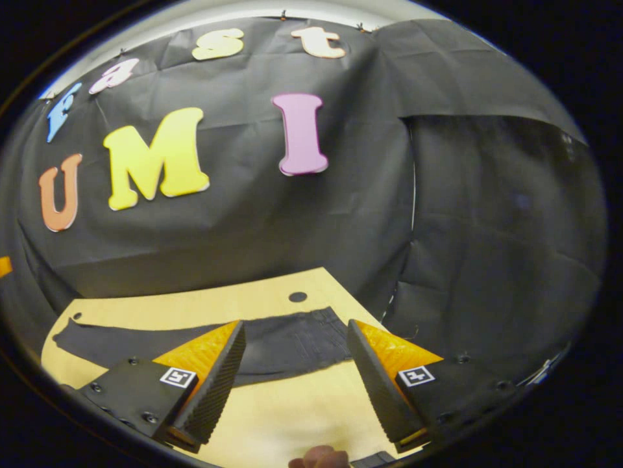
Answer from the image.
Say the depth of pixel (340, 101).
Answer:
Approx. 585 millimetres
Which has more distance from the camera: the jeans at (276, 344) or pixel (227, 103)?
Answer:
Pixel (227, 103)
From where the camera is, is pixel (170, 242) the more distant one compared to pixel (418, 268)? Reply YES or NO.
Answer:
NO
